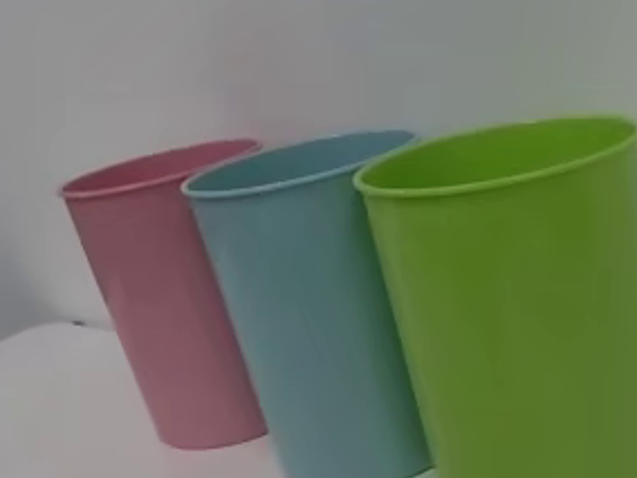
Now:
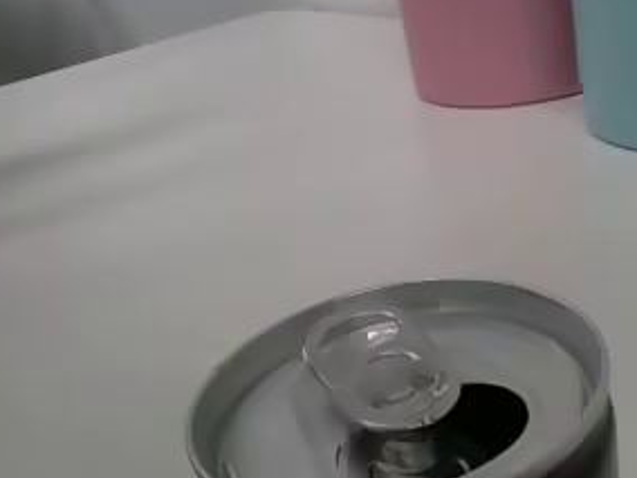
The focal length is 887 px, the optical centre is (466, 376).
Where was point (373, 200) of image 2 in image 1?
out of view
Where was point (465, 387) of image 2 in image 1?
out of view
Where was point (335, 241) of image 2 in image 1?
out of view
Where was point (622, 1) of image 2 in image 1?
[278, 396]
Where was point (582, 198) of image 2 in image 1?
out of view
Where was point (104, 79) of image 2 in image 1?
out of view
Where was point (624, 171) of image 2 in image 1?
out of view
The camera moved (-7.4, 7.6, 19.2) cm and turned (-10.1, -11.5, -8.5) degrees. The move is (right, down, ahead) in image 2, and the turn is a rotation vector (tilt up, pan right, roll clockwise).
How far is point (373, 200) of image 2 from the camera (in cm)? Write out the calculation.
Same point in image 1: out of view, so can't triangulate
Estimated depth ≈ 45.7 cm
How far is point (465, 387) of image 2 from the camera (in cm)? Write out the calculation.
Same point in image 1: out of view, so can't triangulate
Estimated depth ≈ 11.2 cm
